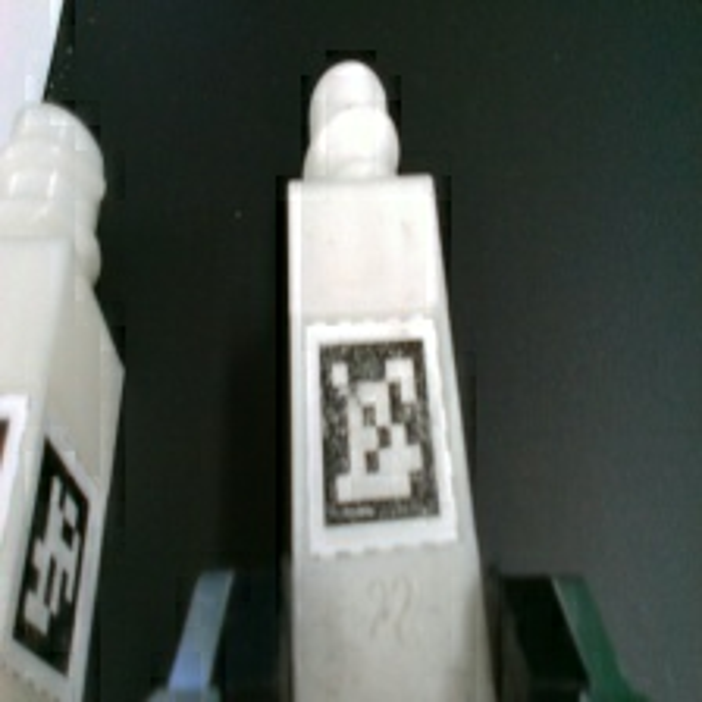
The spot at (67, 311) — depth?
roughly 9.3 cm

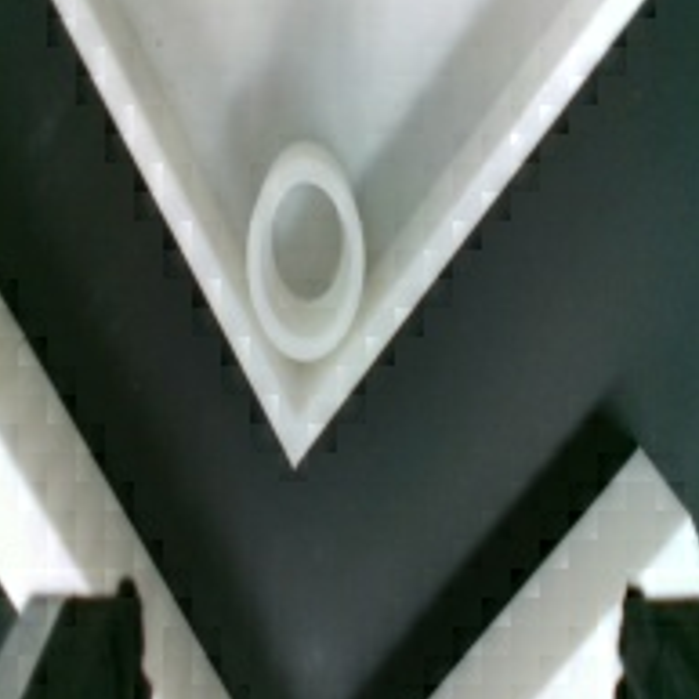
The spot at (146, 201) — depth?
roughly 17.9 cm

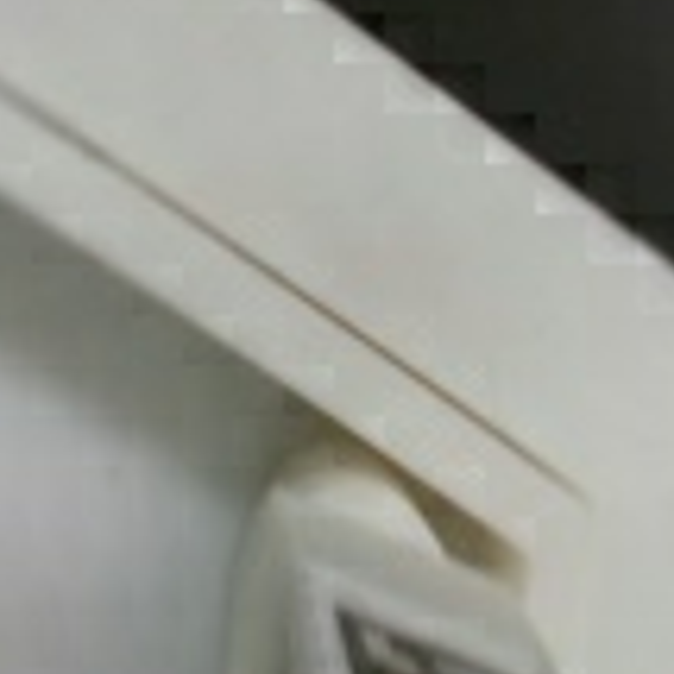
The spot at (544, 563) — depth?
roughly 13.2 cm

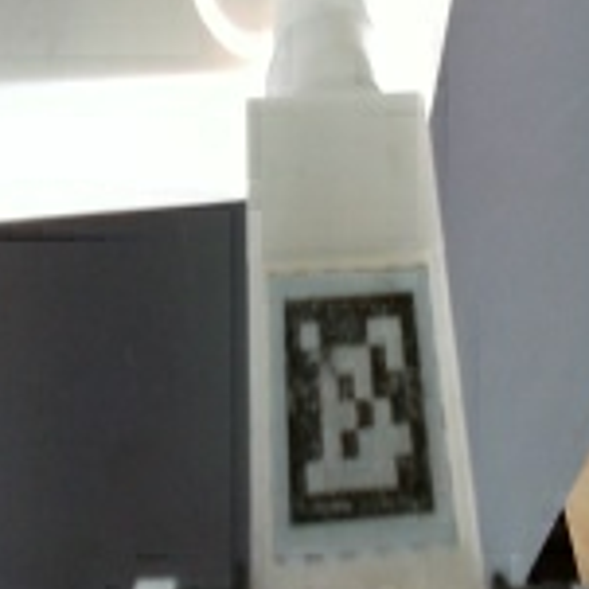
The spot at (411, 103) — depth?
roughly 9.2 cm

